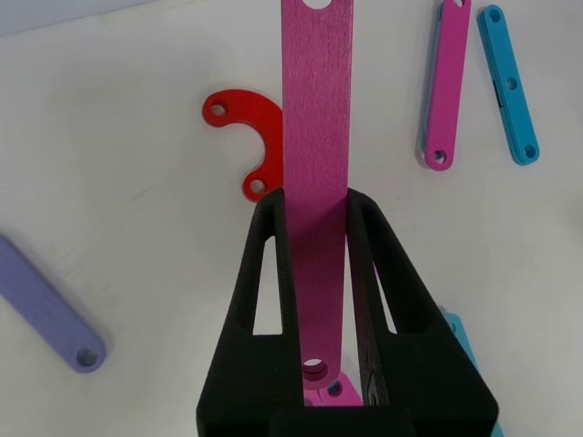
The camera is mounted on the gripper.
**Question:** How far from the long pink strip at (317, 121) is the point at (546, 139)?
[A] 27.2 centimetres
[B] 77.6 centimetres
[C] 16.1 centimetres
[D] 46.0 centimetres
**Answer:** A

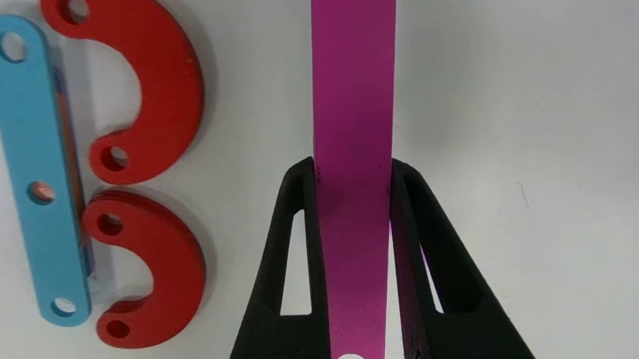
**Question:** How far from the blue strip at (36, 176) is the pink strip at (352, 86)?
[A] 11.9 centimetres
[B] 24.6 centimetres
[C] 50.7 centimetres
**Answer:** A

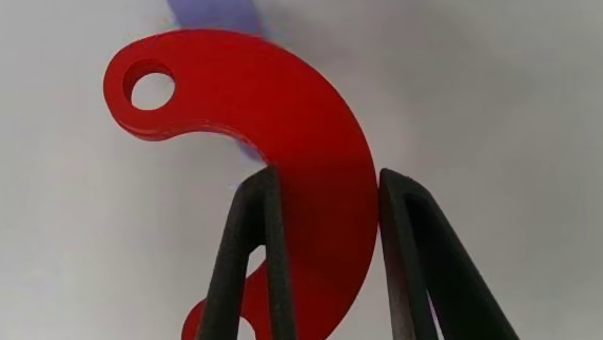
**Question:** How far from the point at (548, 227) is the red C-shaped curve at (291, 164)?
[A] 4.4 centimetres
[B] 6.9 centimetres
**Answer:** B

